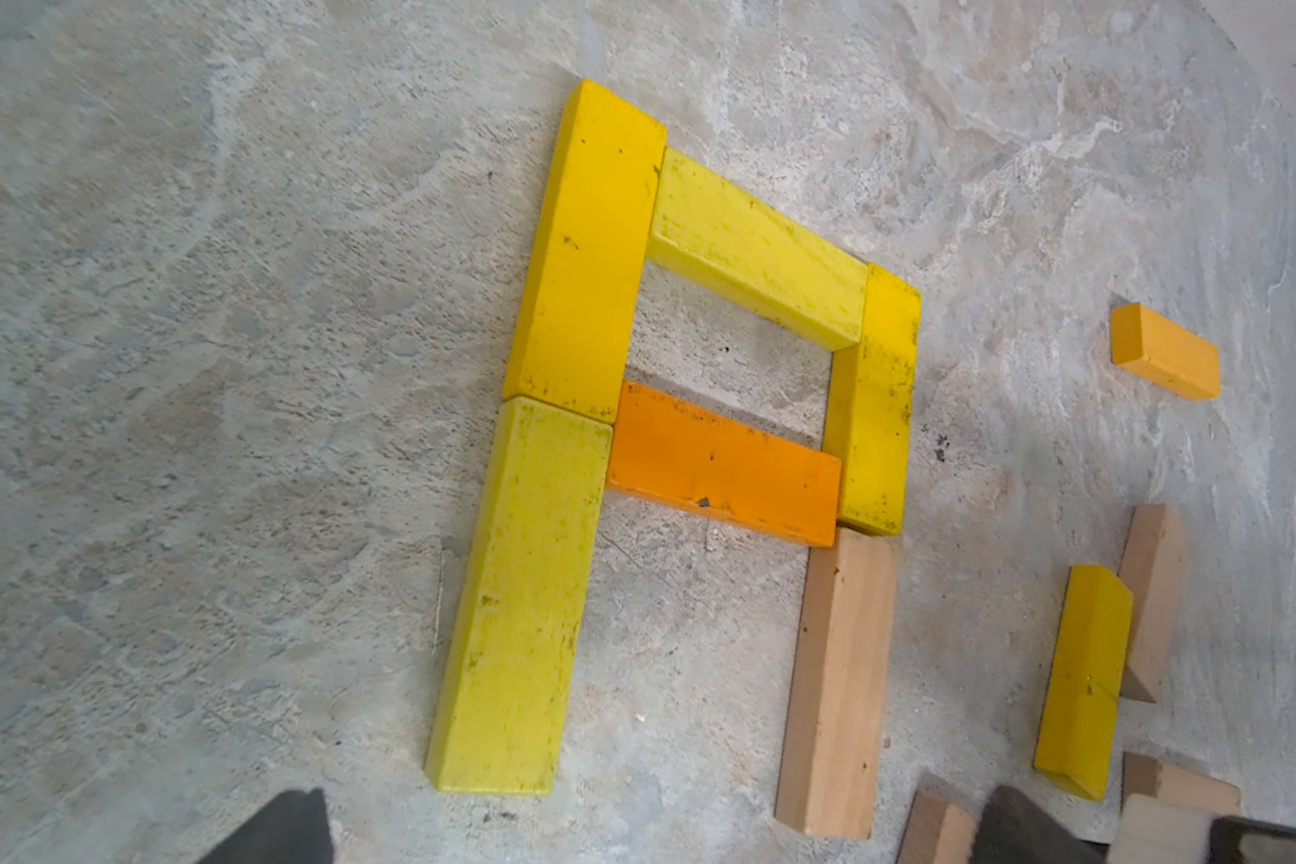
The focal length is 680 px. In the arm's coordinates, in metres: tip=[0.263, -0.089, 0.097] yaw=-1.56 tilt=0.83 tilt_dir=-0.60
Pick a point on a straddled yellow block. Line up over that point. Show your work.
Straddled yellow block: at (511, 656)
Going straight down, the gripper lands at: (485, 715)
Offset right in the picture ≈ 0.006 m
Offset up in the picture ≈ 0.012 m
Picture right, in the arm's axes = (cos(yaw), sin(yaw)) = (cos(-1.56), sin(-1.56)) = (0.011, -1.000)
Picture up, in the arm's axes = (-sin(yaw), cos(yaw)) = (1.000, 0.011)
Move = offset right × picture right + offset up × picture up = 0.006 × (0.011, -1.000) + 0.012 × (1.000, 0.011) = (0.012, -0.006) m
Target = tip + move = (0.263, -0.089) + (0.012, -0.006) = (0.275, -0.095) m
Length of the move = √(0.012² + (-0.006)²) = 0.013 m
Lined up already (within 0.02 m)? 0.013 < 0.02, so yes
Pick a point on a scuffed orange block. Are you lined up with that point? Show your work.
Scuffed orange block: at (1152, 348)
Going straight down, the gripper lands at: (485, 715)
Offset right in the picture ≈ 0.339 m
Offset up in the picture ≈ 0.129 m
Picture right, in the arm's axes = (cos(yaw), sin(yaw)) = (cos(-1.56), sin(-1.56)) = (0.011, -1.000)
Picture up, in the arm's axes = (-sin(yaw), cos(yaw)) = (1.000, 0.011)
Move = offset right × picture right + offset up × picture up = 0.339 × (0.011, -1.000) + 0.129 × (1.000, 0.011) = (0.133, -0.338) m
Target = tip + move = (0.263, -0.089) + (0.133, -0.338) = (0.396, -0.427) m
Length of the move = √(0.133² + (-0.338)²) = 0.363 m
Lined up (within 0.02 m)? 0.363 ≥ 0.02, so no
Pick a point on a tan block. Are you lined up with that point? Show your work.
Tan block: at (1152, 571)
Going straight down, the gripper lands at: (485, 715)
Offset right in the picture ≈ 0.319 m
Offset up in the picture ≈ 0.026 m
Picture right, in the arm's axes = (cos(yaw), sin(yaw)) = (cos(-1.56), sin(-1.56)) = (0.011, -1.000)
Picture up, in the arm's axes = (-sin(yaw), cos(yaw)) = (1.000, 0.011)
Move = offset right × picture right + offset up × picture up = 0.319 × (0.011, -1.000) + 0.026 × (1.000, 0.011) = (0.030, -0.319) m
Target = tip + move = (0.263, -0.089) + (0.030, -0.319) = (0.293, -0.408) m
Length of the move = √(0.030² + (-0.319)²) = 0.320 m
Lined up (within 0.02 m)? 0.320 ≥ 0.02, so no
